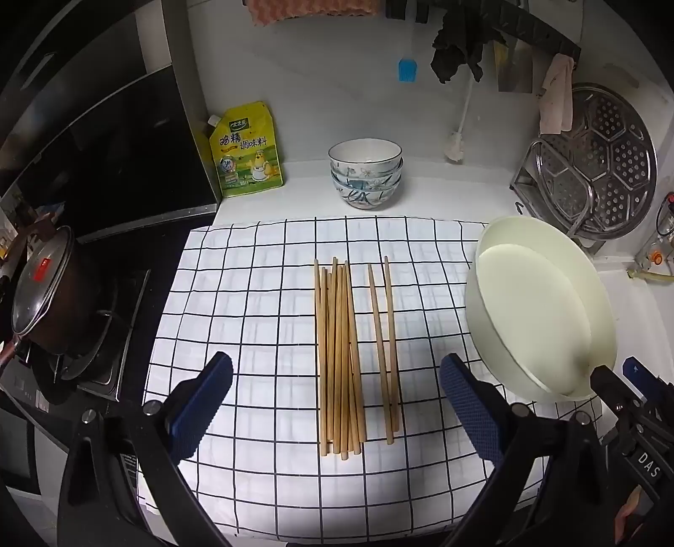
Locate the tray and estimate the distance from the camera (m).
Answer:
(544, 312), 0.288 m

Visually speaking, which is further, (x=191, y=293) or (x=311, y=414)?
(x=191, y=293)

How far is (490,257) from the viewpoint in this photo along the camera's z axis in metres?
0.34

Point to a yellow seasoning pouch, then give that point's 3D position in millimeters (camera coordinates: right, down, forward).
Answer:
[247,152], at (-165, -241, 413)

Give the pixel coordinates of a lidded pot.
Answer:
(46, 290)

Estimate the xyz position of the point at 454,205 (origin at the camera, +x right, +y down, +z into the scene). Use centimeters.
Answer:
(22.8, -14.7, 44.5)

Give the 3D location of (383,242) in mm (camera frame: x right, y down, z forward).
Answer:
(71, -60, 380)

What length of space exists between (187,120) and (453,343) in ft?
1.65

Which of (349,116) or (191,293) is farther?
(349,116)

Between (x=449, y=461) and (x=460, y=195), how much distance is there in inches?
18.50

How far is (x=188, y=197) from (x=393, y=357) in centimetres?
44.8

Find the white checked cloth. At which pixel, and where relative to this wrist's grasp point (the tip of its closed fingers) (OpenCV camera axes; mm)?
[253, 303], offset (-110, -7, 198)

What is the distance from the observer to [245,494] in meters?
0.19

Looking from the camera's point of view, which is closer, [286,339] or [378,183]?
[286,339]

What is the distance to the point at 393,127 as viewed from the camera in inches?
16.27

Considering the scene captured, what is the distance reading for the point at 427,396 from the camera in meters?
0.26

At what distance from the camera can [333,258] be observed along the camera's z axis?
0.36 metres

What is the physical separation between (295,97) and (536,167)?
51.2 cm

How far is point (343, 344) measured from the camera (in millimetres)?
295

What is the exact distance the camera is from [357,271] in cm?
35.7

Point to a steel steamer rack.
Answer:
[607, 164]

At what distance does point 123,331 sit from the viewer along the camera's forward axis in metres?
0.29
